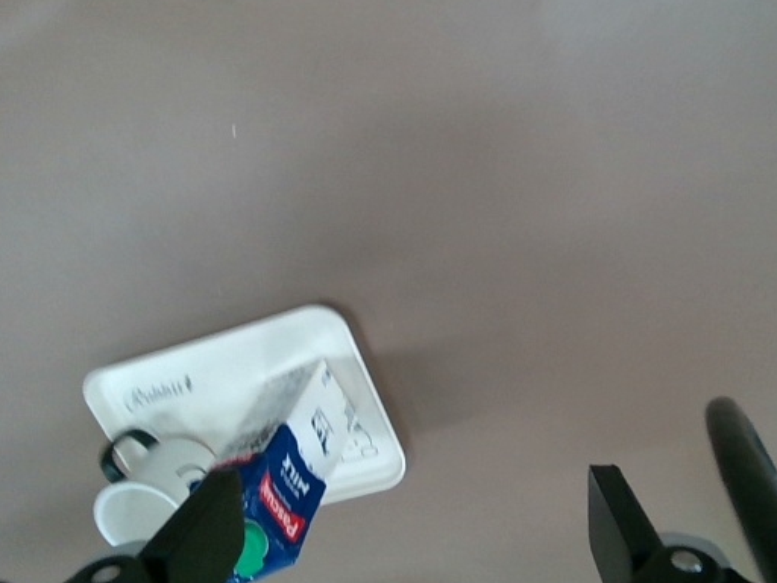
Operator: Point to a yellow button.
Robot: This photo doesn't show any yellow button.
